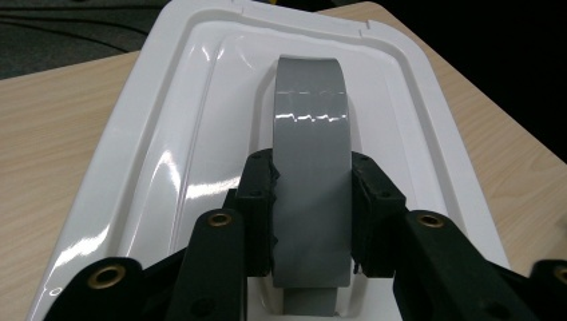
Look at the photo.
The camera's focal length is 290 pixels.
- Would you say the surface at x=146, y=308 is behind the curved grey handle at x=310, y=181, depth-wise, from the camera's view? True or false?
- False
